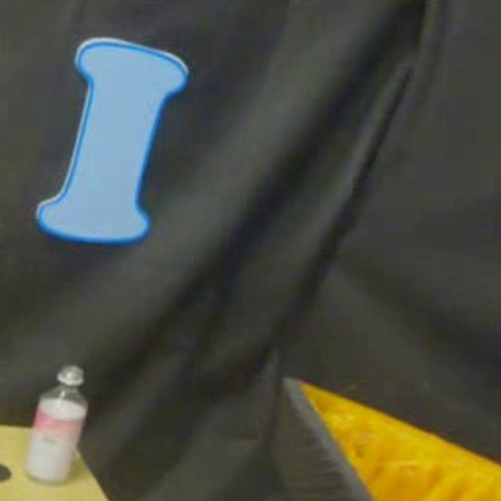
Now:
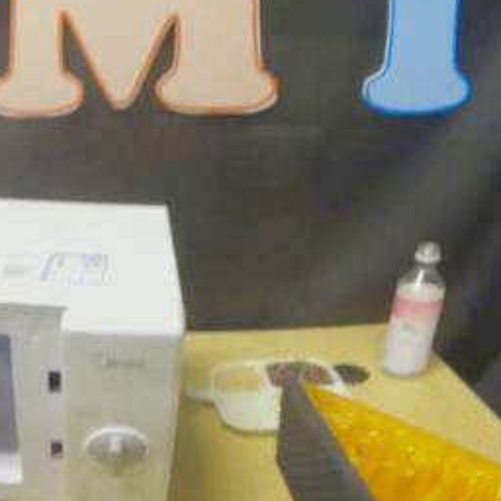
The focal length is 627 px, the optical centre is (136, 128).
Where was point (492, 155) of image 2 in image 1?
[161, 292]
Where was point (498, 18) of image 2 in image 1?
[193, 160]
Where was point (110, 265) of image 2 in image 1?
out of view
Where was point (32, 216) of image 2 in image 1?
out of view
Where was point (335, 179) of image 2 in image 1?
out of view
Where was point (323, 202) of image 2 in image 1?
out of view
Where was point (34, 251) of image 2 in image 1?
out of view
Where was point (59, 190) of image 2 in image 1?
out of view
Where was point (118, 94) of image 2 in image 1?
out of view
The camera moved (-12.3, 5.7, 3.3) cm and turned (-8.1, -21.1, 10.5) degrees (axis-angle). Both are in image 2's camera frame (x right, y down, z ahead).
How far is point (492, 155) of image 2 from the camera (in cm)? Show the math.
Match in image 1: (161, 292)
Lens distortion: too large to triangulate
Estimated depth ≈ 80.4 cm
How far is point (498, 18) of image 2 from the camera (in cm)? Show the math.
Match in image 1: (193, 160)
Lens distortion: too large to triangulate
Estimated depth ≈ 79.1 cm
